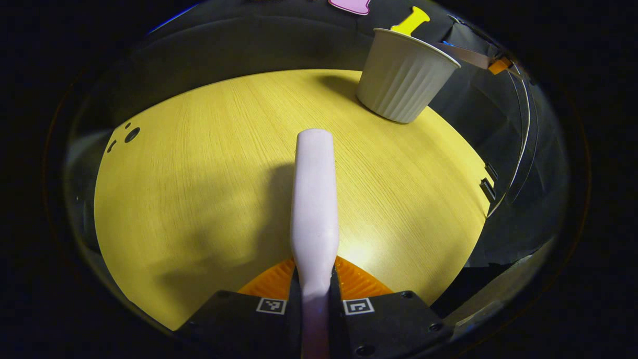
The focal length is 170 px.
> Which sits further from the lens, pixel (262, 122) or the pale broom at (315, 200)?
Pixel (262, 122)
> camera to pixel (257, 301) distance pls
I need it in cm.
6.1 cm
> Looking at this photo, what's the depth of pixel (243, 157)? I need it in cm.
18.7 cm
